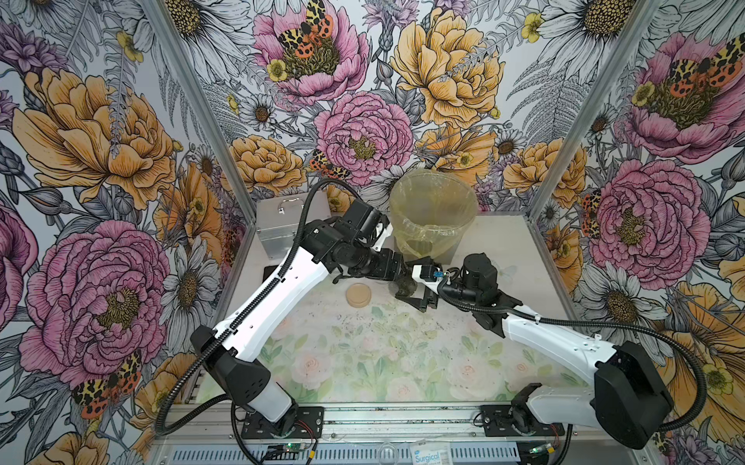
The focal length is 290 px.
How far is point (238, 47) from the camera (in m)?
0.81
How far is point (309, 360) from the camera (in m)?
0.86
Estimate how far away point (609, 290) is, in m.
0.87
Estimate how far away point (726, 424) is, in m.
0.58
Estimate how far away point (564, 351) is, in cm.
48.9
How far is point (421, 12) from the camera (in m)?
0.76
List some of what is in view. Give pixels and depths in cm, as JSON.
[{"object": "loose beige lid", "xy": [358, 295], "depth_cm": 99.6}, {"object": "foil sealed tea jar", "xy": [405, 288], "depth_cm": 75.5}, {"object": "yellow bin liner bag", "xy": [432, 209], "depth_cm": 102.3}, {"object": "aluminium front rail", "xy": [211, 422], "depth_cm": 77.0}]
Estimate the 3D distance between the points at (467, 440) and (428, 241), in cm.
50.8
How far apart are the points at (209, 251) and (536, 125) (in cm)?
116.1
